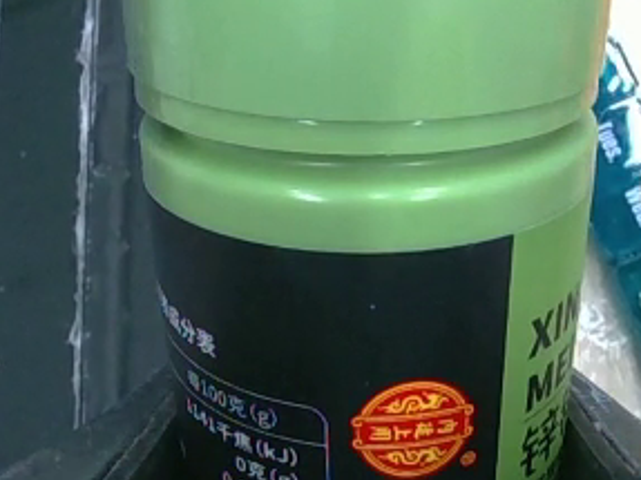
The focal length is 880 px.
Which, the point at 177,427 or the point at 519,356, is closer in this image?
the point at 519,356

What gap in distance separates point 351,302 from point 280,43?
24mm

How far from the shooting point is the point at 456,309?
82 millimetres

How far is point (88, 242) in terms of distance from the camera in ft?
1.297

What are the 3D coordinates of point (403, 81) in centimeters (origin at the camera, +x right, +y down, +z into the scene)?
(0.7, -1.3, 7.2)

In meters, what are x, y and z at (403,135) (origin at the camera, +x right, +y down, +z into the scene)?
(0.007, -0.009, 0.074)

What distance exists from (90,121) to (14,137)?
38 mm

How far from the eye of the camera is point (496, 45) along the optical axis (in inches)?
2.86

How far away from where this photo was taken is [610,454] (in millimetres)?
96

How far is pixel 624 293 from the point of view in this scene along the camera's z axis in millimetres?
321

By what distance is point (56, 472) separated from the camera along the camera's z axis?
93 mm

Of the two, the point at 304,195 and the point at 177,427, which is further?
the point at 177,427

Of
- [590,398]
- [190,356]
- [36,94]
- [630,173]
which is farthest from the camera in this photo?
[36,94]

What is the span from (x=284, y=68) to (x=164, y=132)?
0.060ft

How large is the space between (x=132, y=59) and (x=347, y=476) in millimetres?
46

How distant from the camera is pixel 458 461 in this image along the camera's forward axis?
90 mm

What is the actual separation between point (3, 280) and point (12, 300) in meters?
0.011

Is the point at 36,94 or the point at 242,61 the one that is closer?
the point at 242,61

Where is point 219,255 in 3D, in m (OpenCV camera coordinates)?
(-0.009, 0.002, 0.084)

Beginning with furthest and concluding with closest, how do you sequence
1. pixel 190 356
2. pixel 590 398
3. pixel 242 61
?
pixel 590 398, pixel 190 356, pixel 242 61

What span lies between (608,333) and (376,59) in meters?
0.291

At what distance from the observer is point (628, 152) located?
32.9cm

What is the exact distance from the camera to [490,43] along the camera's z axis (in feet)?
0.237
